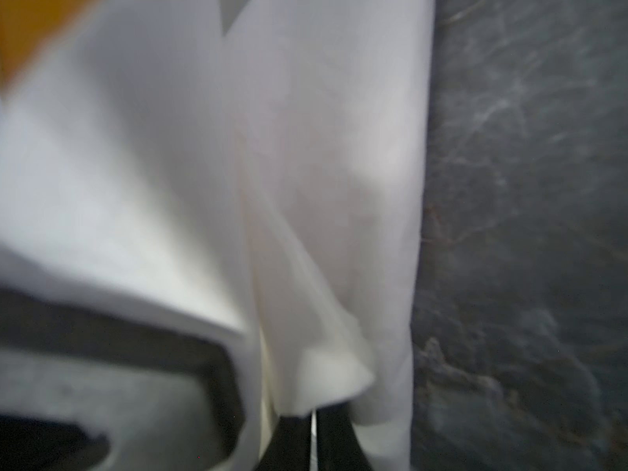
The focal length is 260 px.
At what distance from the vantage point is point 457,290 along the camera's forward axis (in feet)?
0.21

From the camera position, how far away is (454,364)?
0.226 ft

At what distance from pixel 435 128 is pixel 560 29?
0.02m

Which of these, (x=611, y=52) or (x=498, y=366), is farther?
(x=498, y=366)

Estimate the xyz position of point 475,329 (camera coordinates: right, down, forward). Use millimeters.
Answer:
(38, 21, 64)

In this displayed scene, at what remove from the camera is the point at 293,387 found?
0.266ft

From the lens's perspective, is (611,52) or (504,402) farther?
(504,402)

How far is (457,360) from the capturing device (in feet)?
0.22

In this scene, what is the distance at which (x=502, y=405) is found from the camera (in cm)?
6.3

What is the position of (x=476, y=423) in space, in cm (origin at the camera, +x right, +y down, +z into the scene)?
(4.1, 4.4, 6.8)

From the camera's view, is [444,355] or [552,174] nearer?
[552,174]

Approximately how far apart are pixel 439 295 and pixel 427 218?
19 millimetres

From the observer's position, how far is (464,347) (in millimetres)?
67

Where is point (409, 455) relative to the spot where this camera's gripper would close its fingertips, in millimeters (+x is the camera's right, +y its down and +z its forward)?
(30, 15, -13)

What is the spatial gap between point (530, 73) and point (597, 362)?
0.05 metres

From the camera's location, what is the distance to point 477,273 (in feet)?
0.20

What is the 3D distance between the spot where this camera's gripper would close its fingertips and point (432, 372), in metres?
0.04

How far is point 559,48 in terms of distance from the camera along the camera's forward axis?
0.04m

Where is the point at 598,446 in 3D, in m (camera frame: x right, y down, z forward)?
(0.055, 0.039, 0.053)

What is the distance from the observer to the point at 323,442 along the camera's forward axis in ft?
0.20

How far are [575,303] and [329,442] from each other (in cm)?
5.7

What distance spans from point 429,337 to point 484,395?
16mm
